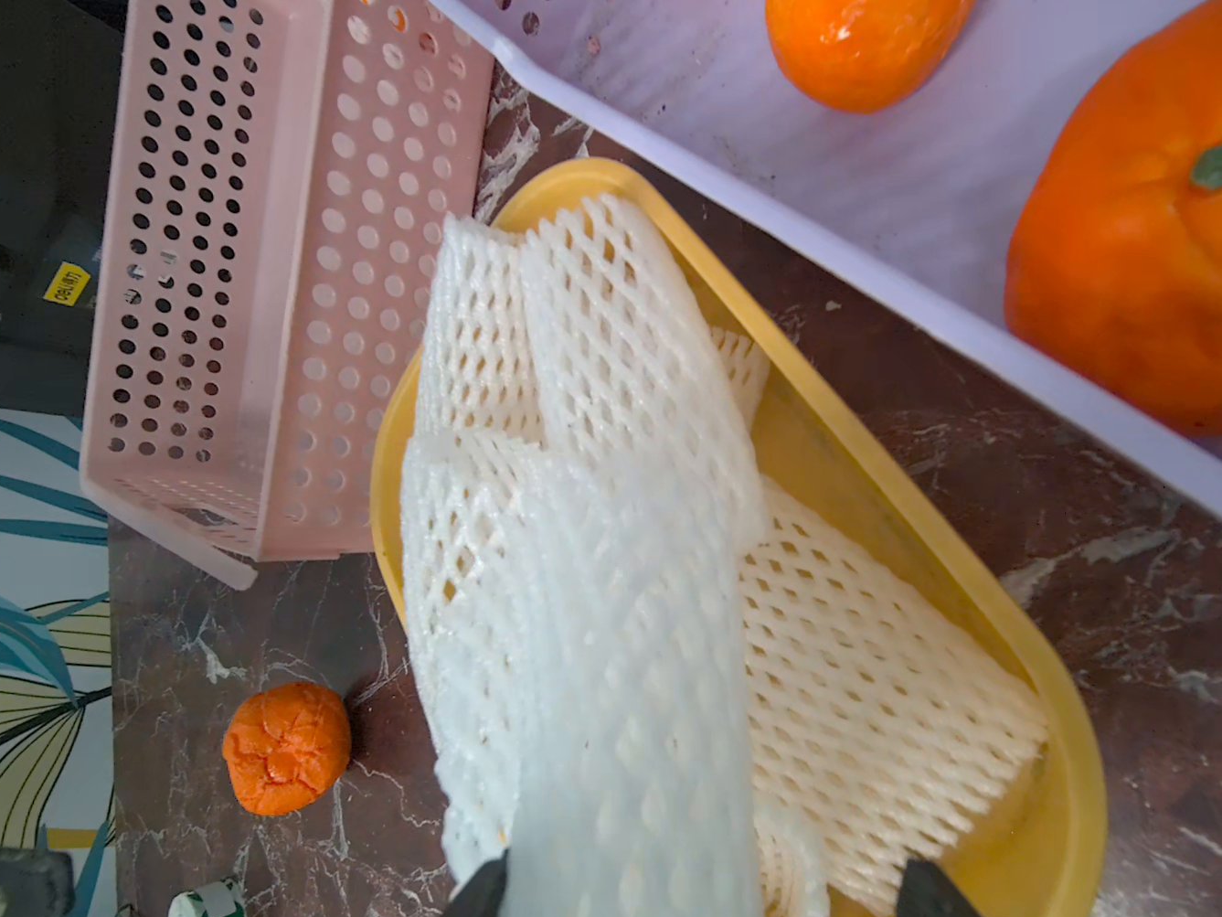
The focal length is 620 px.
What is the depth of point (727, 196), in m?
0.14
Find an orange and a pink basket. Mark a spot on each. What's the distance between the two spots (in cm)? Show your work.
Orange: at (860, 51), depth ≈ 17.7 cm
Pink basket: at (270, 111), depth ≈ 43.0 cm
Gap across the image ≈ 37.8 cm
Depth gap = 43.0 − 17.7 = 25.3 cm
Straight-line distance = √(gap across the image² + depth gap²) = √(37.8² + 25.3²) = 45.5 cm
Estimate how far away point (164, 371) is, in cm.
41.0
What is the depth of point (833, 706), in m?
0.17
